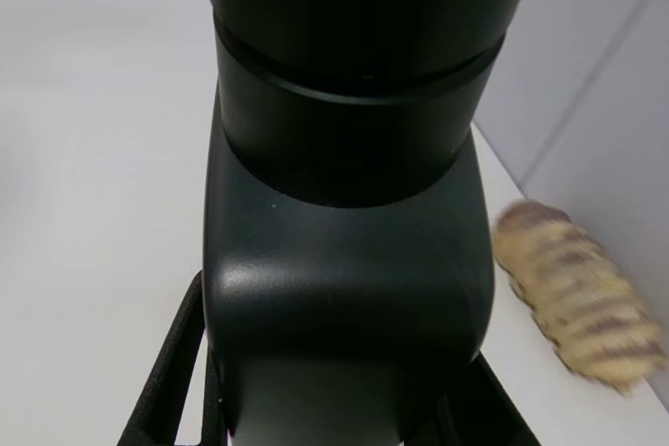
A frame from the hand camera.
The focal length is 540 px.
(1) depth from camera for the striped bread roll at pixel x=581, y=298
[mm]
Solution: Its depth is about 375 mm.
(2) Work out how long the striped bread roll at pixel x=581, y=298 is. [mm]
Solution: Looks like 162 mm.
